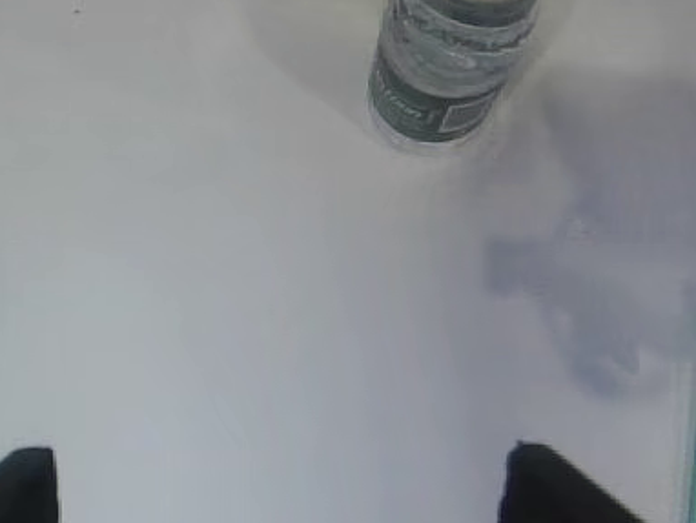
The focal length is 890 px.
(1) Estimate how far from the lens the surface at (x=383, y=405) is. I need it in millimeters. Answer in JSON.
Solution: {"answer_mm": 434}
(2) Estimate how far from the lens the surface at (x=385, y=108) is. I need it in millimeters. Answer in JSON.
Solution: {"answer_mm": 428}
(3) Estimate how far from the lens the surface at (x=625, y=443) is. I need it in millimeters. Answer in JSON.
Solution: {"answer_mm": 436}
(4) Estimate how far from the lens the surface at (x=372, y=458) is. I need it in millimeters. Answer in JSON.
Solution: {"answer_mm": 428}
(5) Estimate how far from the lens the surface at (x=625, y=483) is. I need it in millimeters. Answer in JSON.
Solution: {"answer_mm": 432}
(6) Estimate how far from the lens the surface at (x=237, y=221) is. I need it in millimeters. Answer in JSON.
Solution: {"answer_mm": 451}
